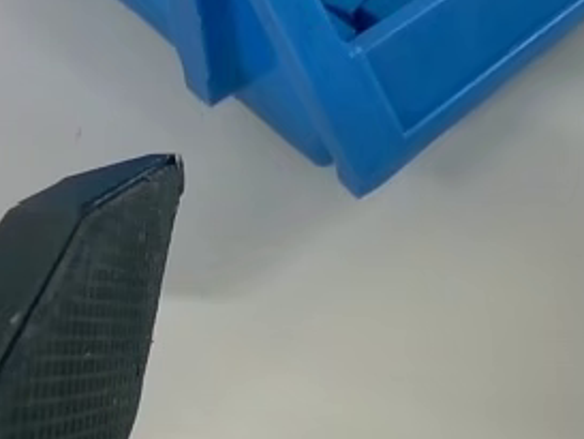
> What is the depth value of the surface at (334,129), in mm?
175 mm
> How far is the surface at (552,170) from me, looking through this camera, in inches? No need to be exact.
9 in
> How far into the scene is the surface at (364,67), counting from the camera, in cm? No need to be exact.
17 cm
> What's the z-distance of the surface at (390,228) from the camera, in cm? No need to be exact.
22 cm
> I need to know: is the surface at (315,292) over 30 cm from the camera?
no
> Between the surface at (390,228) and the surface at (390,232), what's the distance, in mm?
1 mm
